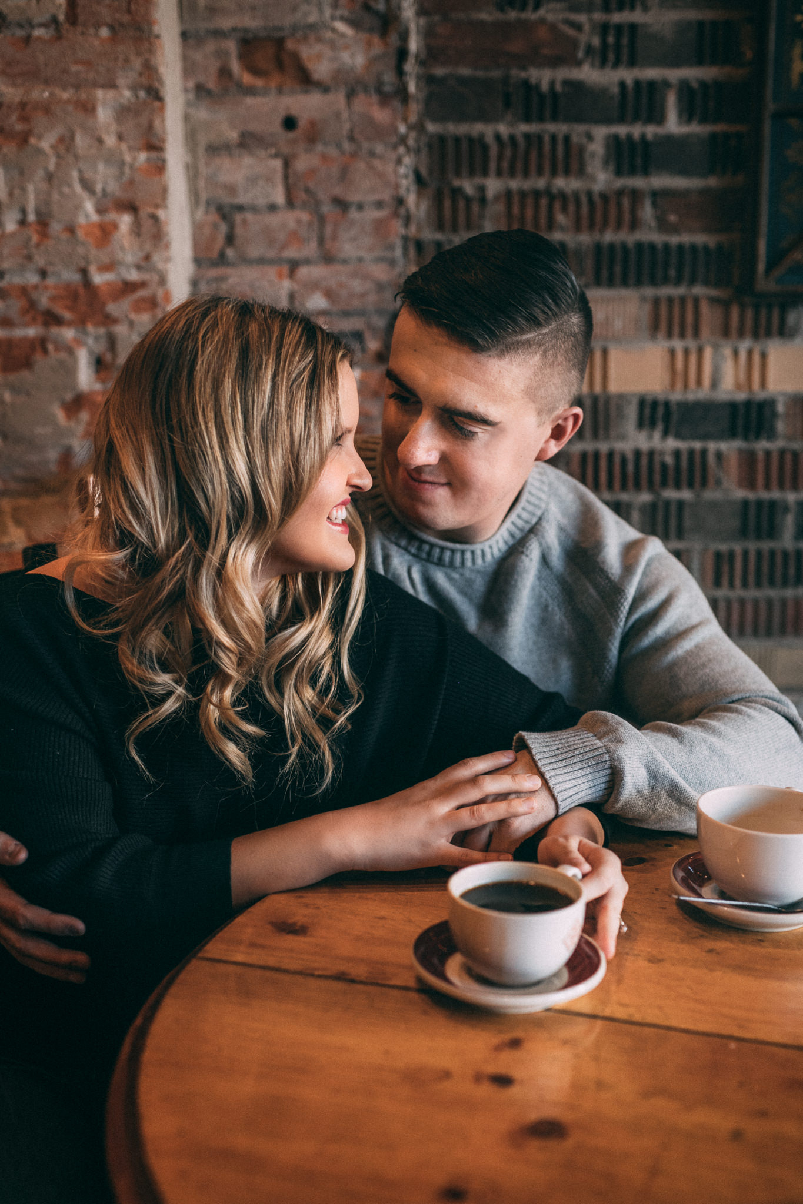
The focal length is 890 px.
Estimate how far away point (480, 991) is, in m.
0.717
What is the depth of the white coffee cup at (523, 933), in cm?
68.8
